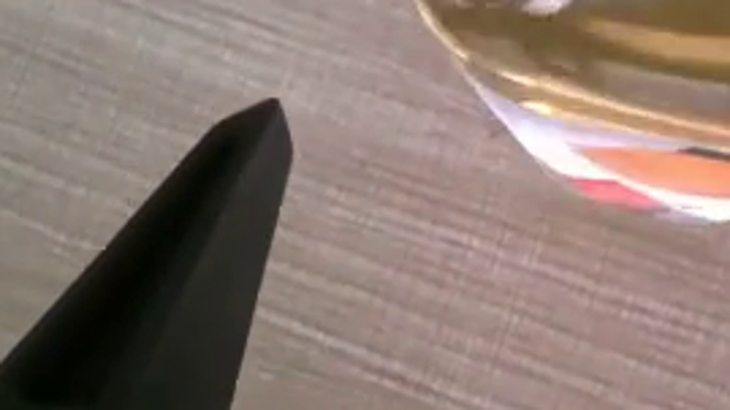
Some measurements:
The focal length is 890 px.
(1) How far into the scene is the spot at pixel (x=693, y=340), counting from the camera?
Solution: ~21.1 cm
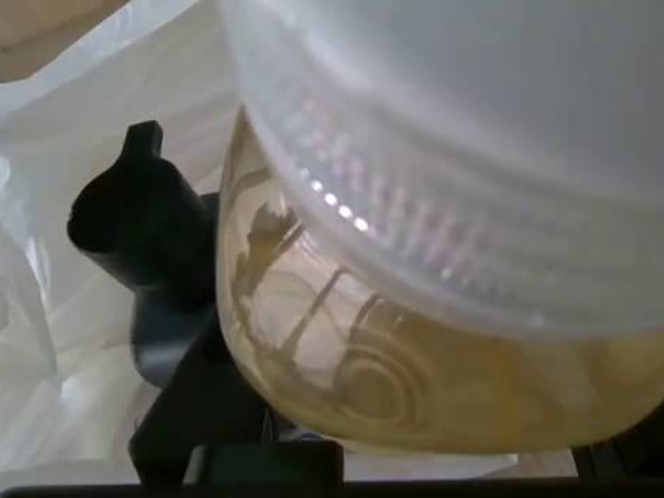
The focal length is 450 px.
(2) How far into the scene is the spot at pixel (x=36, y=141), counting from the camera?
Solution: ~21.1 cm
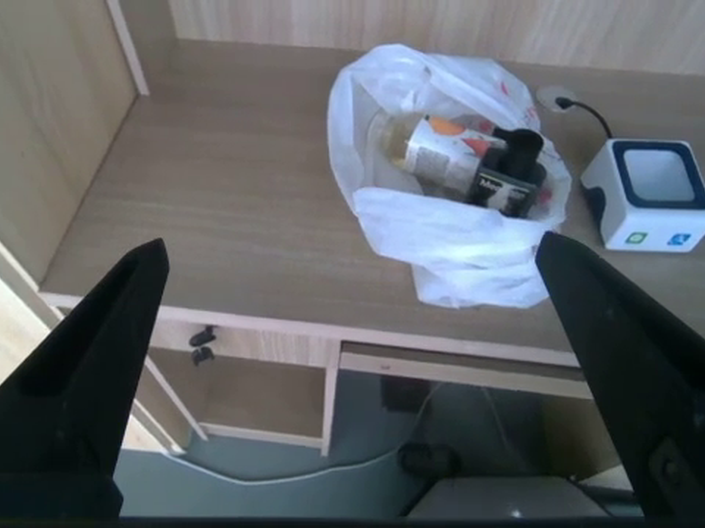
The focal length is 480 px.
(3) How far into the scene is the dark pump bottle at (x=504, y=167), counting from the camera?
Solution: ~48.5 cm
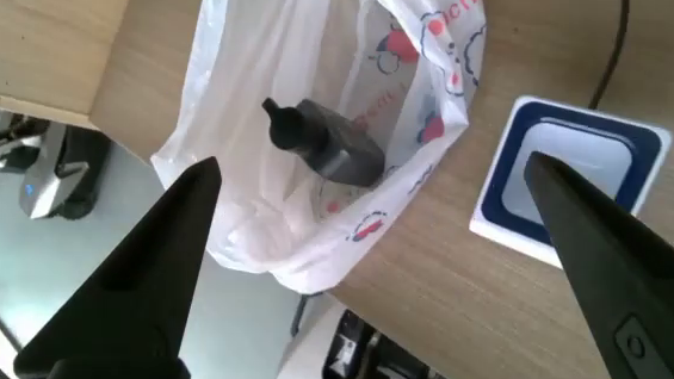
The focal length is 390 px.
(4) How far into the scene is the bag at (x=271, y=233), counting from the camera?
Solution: ~35.1 cm
